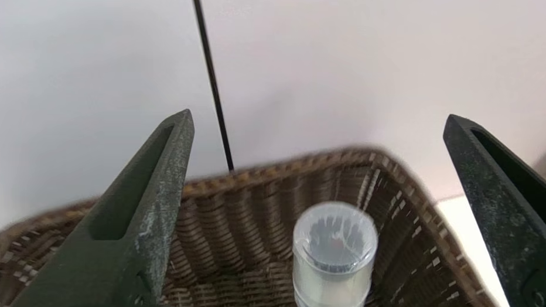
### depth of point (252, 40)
21.3 centimeters.

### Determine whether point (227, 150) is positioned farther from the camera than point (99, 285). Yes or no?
Yes.

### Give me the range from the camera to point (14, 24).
18.3 centimeters.

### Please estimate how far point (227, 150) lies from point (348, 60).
10.5 centimeters.

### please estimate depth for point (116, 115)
23.1 centimeters.

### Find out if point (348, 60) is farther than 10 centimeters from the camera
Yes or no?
Yes.

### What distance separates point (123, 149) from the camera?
25.1 centimeters.

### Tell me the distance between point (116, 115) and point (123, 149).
2.9 centimeters.

